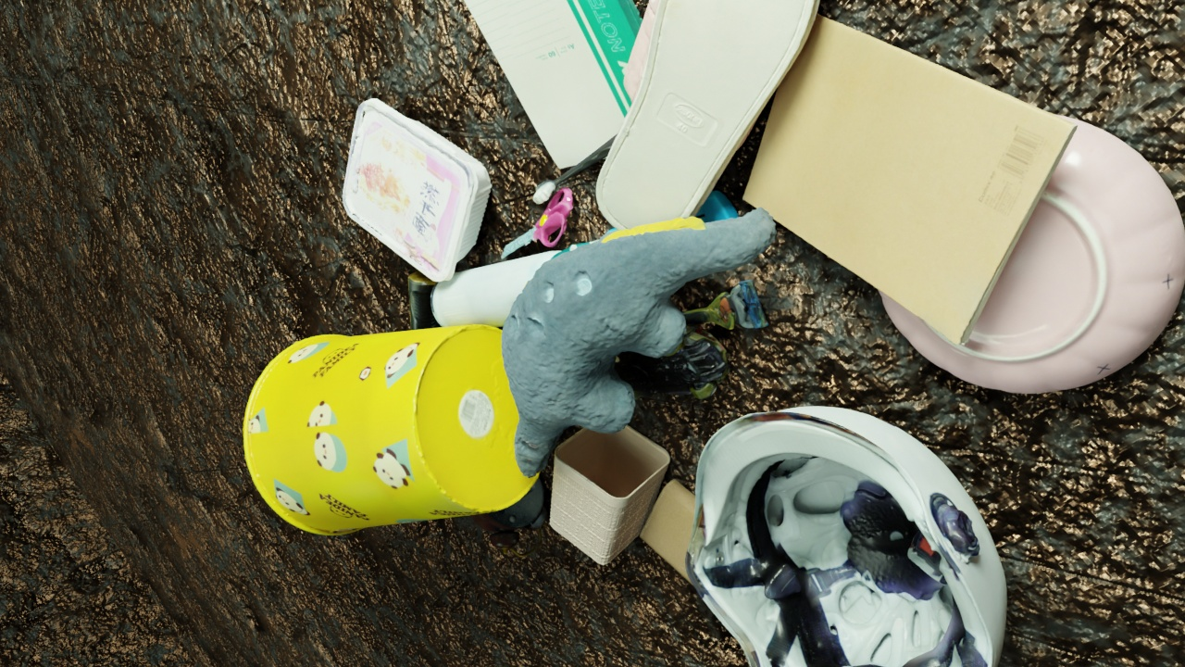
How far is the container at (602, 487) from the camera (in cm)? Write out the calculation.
Edges: (605, 433), (605, 564)
True size ≈ 13.3 cm
Size in pixels = 564 - 433 = 131 px
Focal length ≈ 850 px
Distance = focal length * true size / size in pixels = 850 * 13.3 / 131 = 86.3 cm
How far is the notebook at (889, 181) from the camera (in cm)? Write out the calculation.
Edges: (771, 107), (1020, 236)
True size ≈ 18.8 cm
Size in pixels = sqrt((1020 - 771)^2 + (236 - 107)^2) = 280 px
Distance = focal length * true size / size in pixels = 850 * 18.8 / 280 = 57.1 cm
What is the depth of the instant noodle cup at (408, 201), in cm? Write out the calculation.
Edges: (349, 148), (477, 236)
True size ≈ 16.2 cm
Size in pixels = sqrt((477 - 349)^2 + (236 - 148)^2) = 155 px
Distance = focal length * true size / size in pixels = 850 * 16.2 / 155 = 88.8 cm
